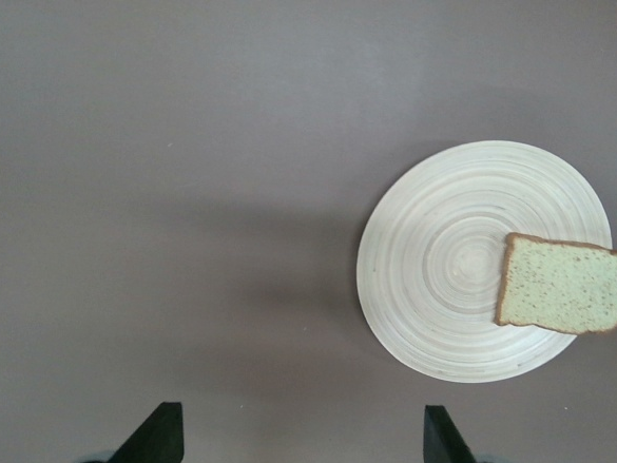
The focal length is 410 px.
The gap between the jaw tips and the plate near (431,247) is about 37 cm.
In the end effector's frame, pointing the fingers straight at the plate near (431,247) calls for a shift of 13 cm to the right and 5 cm up.
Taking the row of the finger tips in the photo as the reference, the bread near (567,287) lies above it.
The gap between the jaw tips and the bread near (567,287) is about 42 cm.
